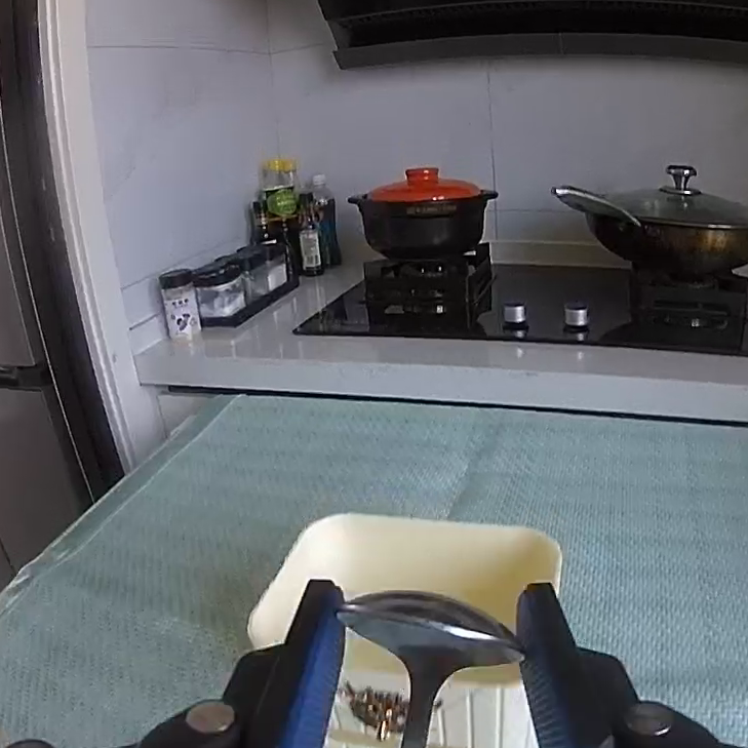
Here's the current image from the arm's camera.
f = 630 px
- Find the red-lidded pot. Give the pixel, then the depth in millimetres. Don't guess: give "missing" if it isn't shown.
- (423,213), 948 mm
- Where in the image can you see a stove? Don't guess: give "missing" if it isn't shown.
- (551,316)
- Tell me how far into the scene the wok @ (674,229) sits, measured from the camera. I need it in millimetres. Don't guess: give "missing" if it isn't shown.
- 793 mm.
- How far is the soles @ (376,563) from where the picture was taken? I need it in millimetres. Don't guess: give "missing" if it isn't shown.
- missing
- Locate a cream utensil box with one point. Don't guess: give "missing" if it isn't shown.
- (428,552)
